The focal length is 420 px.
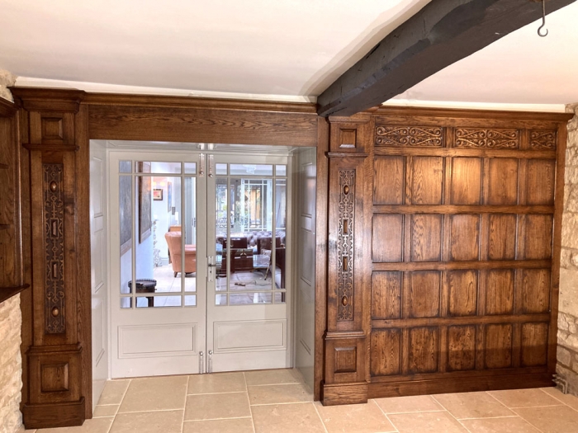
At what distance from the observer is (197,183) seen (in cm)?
392

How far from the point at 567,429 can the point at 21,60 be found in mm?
4515

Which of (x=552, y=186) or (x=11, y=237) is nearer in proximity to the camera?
(x=11, y=237)

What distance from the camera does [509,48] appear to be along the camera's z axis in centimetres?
227

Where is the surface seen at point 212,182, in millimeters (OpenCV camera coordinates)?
(-717, -318, 3953)

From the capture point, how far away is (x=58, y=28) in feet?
6.75

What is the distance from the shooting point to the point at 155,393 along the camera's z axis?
3549 mm

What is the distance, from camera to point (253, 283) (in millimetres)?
4117

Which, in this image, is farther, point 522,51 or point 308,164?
point 308,164

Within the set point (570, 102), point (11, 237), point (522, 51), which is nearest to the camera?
point (522, 51)

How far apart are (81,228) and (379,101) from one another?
2.30 m

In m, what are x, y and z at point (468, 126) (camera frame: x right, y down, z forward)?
(1.54, -0.77, 3.61)

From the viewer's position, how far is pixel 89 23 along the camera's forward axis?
200 centimetres

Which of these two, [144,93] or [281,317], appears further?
[281,317]

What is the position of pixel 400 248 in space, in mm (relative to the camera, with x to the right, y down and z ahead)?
(941, 273, 3570)

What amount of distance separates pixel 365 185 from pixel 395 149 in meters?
0.42

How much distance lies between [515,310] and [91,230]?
3638mm

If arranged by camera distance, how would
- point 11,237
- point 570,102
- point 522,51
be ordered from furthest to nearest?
point 570,102 > point 11,237 > point 522,51

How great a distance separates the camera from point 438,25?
1620 mm

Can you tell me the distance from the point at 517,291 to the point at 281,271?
7.09 feet

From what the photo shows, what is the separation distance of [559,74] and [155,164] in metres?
3.20

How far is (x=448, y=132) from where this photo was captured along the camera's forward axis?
3588mm

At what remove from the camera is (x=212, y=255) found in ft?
13.1
